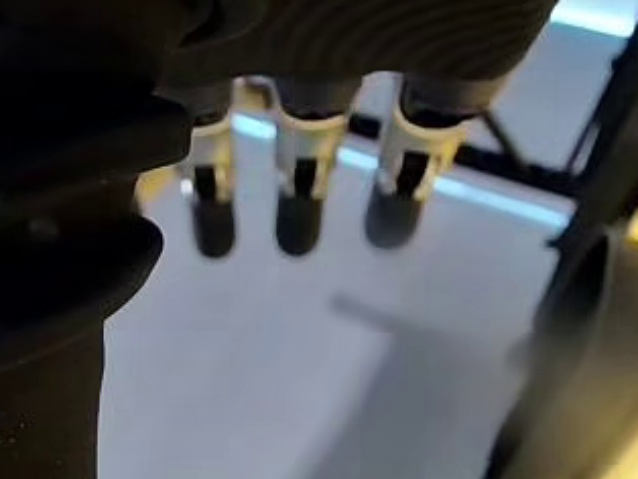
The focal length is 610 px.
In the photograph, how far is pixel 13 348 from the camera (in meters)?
0.059

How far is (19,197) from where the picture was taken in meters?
0.057

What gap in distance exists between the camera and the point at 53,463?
8.3cm

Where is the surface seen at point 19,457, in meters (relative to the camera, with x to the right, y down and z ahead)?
(-0.043, 0.031, 0.079)

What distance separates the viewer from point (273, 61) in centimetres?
9.2

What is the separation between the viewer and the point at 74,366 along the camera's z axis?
76 mm

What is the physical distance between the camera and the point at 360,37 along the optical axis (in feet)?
0.332

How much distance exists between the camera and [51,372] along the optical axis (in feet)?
0.242

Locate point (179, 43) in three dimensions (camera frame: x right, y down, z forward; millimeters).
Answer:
(-16, -21, 69)

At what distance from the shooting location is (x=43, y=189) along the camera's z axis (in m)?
0.059

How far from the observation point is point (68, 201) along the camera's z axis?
0.064 m

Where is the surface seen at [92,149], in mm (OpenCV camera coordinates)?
(-23, -9, 62)
